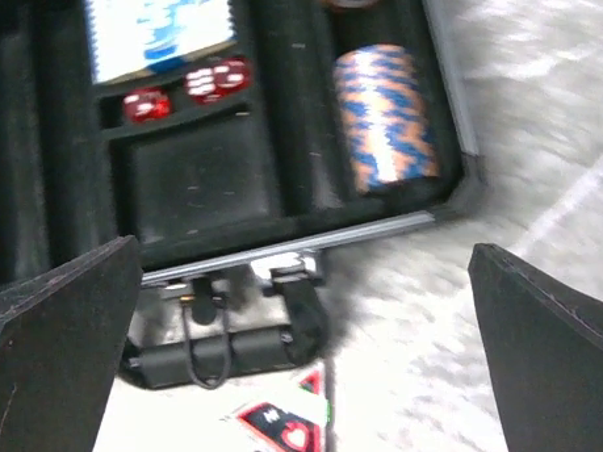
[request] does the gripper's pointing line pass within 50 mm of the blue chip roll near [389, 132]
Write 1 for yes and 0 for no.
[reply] 0
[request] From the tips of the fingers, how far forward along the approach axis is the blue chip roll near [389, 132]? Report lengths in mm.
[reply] 110 mm
